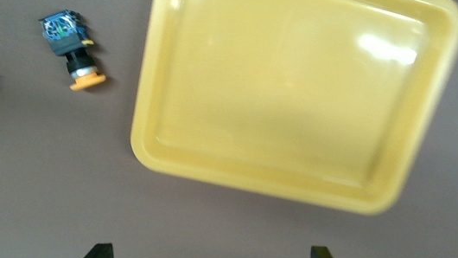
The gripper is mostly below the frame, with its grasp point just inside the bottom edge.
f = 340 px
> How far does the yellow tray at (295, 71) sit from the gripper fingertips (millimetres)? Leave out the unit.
275
